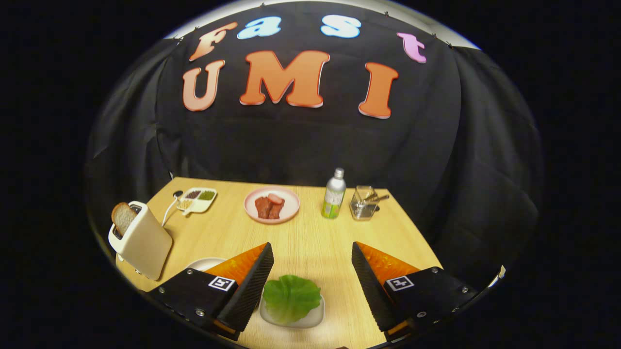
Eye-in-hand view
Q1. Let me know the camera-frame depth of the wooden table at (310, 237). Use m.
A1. I'd say 0.440 m.

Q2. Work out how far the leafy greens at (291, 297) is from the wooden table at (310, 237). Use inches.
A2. It's about 8.7 in.

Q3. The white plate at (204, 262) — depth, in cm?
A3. 27.3 cm from the camera.

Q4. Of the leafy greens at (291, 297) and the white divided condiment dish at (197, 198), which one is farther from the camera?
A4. That would be the white divided condiment dish.

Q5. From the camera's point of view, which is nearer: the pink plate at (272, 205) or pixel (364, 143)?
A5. The pink plate at (272, 205) is closer.

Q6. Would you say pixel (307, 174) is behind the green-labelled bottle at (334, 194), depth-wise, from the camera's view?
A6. Yes

